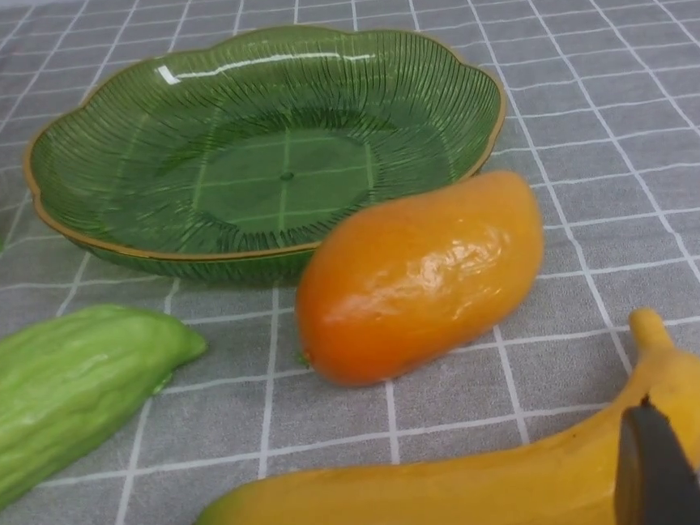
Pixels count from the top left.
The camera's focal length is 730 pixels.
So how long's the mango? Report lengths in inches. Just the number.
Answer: 4.2
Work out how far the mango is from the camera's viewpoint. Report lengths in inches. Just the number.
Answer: 10.6
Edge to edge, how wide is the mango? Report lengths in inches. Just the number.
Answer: 2.5
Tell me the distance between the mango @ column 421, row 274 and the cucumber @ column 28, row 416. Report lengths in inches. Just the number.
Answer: 5.5
